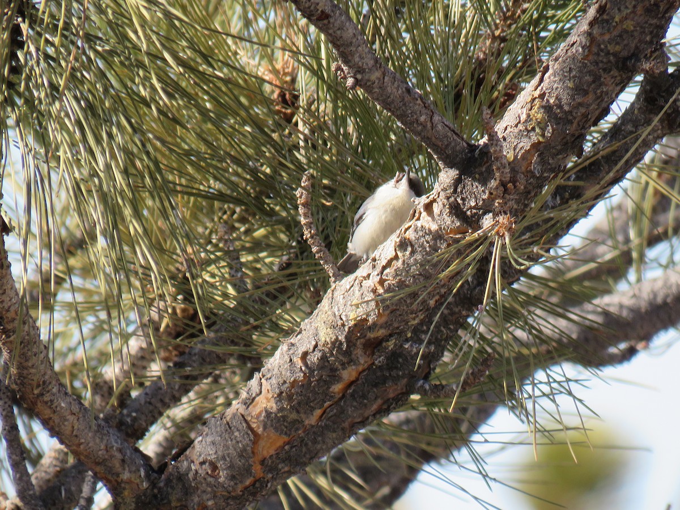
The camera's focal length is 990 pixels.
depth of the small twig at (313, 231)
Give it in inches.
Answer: 27.5 inches
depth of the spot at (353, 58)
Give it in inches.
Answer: 23.6 inches
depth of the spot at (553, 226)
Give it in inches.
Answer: 28.3 inches
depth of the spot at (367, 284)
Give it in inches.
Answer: 26.6 inches
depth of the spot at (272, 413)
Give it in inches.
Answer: 28.4 inches
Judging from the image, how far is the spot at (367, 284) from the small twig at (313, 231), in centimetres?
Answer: 5.7 centimetres
